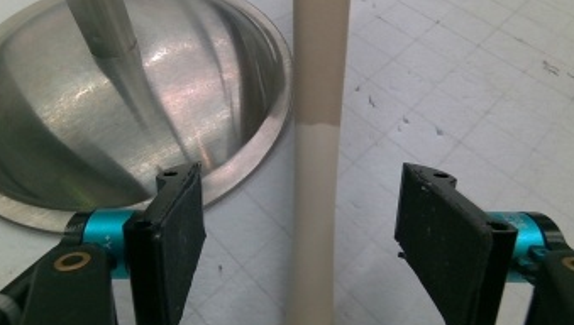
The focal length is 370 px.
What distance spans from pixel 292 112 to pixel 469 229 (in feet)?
0.33

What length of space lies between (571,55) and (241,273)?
19.1 centimetres

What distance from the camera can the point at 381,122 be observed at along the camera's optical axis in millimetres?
159

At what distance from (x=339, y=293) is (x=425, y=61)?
120 mm

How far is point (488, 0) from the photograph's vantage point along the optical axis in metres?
0.21

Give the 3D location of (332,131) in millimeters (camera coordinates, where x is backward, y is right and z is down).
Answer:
(-151, 18, -13)

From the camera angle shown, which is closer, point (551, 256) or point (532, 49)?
point (551, 256)

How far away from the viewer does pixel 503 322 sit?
11.6cm

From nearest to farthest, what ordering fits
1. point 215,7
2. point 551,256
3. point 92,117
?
point 551,256 < point 92,117 < point 215,7

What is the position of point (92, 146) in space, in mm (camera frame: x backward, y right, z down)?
(-138, -75, -6)

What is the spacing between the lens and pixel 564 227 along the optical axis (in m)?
0.14

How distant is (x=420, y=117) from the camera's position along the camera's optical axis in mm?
162

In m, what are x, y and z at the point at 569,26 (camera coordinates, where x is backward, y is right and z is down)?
(-0.201, 0.147, -0.071)

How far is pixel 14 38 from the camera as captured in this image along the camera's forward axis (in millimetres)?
164

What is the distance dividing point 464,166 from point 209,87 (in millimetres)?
110

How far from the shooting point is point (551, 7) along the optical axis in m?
0.21

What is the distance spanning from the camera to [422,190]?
0.09 metres

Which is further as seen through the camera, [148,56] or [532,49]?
[532,49]

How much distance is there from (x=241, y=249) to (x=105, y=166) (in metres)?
0.06

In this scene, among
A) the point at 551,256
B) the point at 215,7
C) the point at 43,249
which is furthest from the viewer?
the point at 215,7

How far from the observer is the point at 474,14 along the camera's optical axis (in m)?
0.20

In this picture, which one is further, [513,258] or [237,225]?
[237,225]
